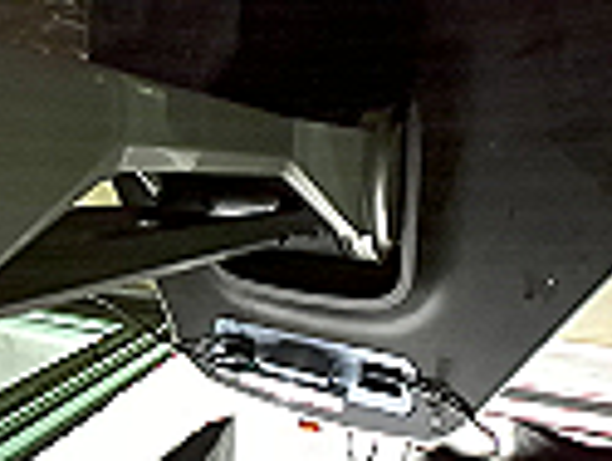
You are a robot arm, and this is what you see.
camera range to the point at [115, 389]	88.5 centimetres
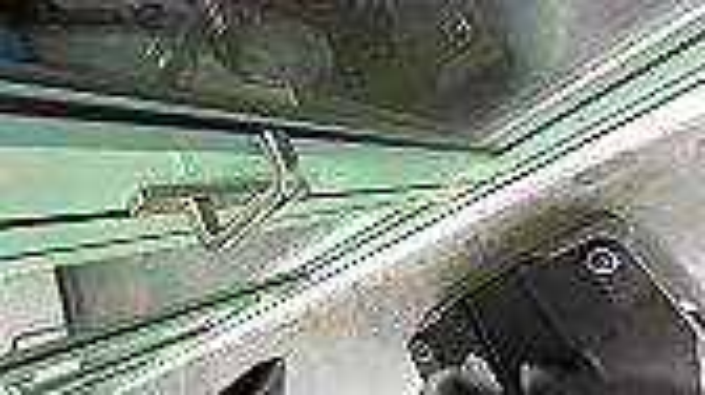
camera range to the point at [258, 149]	34.4 centimetres
